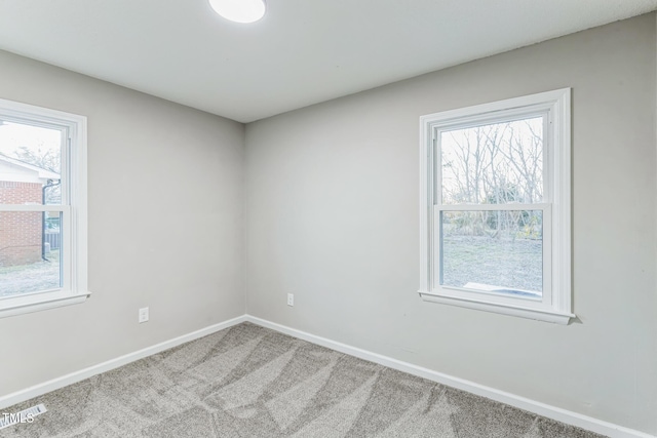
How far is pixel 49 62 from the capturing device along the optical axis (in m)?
2.18

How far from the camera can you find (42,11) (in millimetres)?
1638

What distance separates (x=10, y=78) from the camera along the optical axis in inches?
81.4

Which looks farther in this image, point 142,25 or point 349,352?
point 349,352

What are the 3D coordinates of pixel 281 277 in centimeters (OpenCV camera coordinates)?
(-48, 60, 332)

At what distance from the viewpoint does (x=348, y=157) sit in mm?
2818

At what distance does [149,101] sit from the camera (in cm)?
279

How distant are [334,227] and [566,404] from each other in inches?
77.8

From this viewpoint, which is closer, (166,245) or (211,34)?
(211,34)

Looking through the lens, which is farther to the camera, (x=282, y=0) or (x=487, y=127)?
(x=487, y=127)

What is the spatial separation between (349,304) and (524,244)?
4.69ft

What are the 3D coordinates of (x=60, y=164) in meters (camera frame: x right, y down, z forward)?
(-1.96, -0.40, 2.37)

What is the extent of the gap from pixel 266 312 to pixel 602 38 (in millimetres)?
3395

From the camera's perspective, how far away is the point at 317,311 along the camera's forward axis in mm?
3049

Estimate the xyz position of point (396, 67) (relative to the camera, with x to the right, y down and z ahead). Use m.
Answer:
(0.47, -1.06, 2.26)

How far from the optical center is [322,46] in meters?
1.98

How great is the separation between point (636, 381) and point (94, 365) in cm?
351

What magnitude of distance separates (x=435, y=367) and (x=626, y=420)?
1038mm

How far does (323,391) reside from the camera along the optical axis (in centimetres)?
224

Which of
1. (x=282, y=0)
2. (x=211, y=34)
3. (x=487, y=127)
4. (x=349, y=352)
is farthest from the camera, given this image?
(x=349, y=352)

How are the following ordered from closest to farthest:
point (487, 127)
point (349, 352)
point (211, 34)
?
point (211, 34), point (487, 127), point (349, 352)

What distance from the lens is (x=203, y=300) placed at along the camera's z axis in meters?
3.23

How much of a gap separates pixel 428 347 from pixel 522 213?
1153 mm
